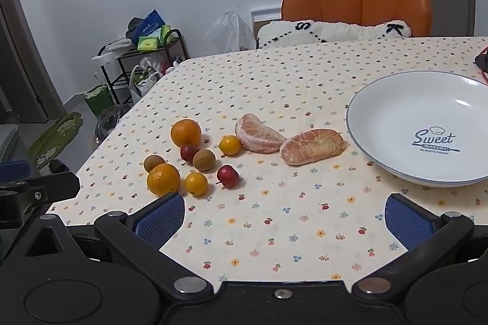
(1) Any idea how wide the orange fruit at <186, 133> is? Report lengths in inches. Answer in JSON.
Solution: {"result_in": 1.6}
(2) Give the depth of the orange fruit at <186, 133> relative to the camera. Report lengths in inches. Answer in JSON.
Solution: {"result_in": 15.3}
